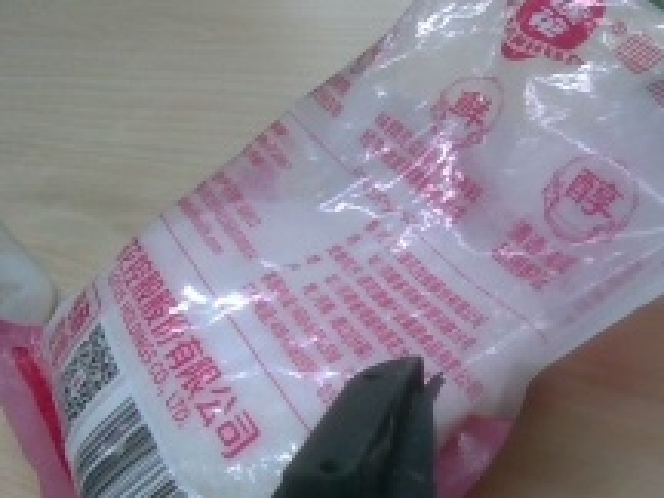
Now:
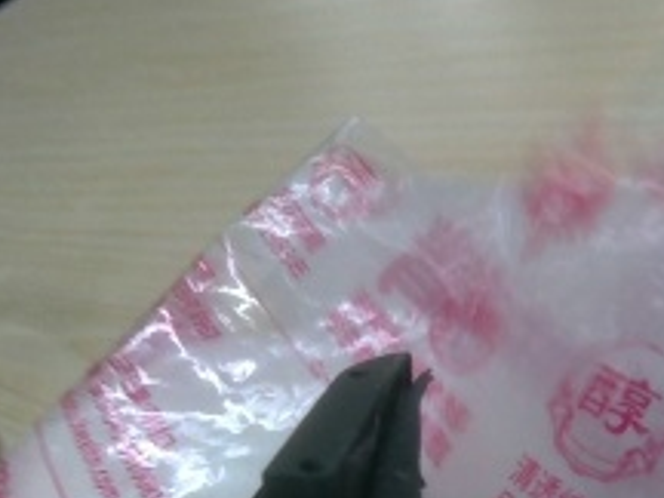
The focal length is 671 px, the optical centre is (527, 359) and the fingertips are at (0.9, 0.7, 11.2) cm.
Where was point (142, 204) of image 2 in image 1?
[177, 128]
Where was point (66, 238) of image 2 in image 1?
[105, 149]
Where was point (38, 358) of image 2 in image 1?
[88, 234]
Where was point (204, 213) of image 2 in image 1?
[236, 139]
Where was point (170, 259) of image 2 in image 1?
[204, 169]
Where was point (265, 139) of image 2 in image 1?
[285, 89]
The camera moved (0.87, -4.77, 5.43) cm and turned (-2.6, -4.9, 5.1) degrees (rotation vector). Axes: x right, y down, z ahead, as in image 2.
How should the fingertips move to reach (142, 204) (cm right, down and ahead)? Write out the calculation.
In image 1: (177, 128)
Lens distortion: small
With the camera's turn undone = (177, 128) rotated by (2.6, 4.9, -5.1) degrees = (223, 133)
Shift in x = 223 - 142 = 81 px
Pixels from centre = 223 - 527 = -304 px
Depth = (focal length * move right - pixels from centre * move ahead) / shift = (671 * 0.87 - (-304) * 5.43) / 81 = (583.77 - (-1650.72)) / 81 = 2234.49 / 81 = 27.6 cm
Right of the camera = (x - centre x) * depth / focal length = (142 - 527) * 27.6 / 671 = -15.8 cm
Down from the camera = (y - centre y) * depth / focal length = (204 - 359) * 27.6 / 671 = -6.4 cm
Offset = (right, down, depth) - fingertips = (-15.8, -6.4, 27.6) - (0.9, 0.7, 11.2) = (-16.7, -7.1, 16.4) cm
Between the fingers? no
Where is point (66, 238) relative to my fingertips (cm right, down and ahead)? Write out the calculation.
In image 1: (105, 149)
Lens distortion: small
With the camera's turn undone = (105, 149) rotated by (2.6, 4.9, -5.1) degrees = (159, 161)
Shift in x = 159 - 66 = 93 px
Pixels from centre = 159 - 527 = -368 px
Depth = (focal length * move right - pixels from centre * move ahead) / shift = (671 * 0.87 - (-368) * 5.43) / 93 = (583.77 - (-1998.24)) / 93 = 2582.01 / 93 = 27.8 cm
Right of the camera ≈ -19.4 cm
Down from the camera ≈ -5.1 cm
Offset = (right, down, depth) - fingertips = (-19.4, -5.1, 27.8) - (0.9, 0.7, 11.2) = (-20.3, -5.8, 16.6) cm
Between the fingers? no
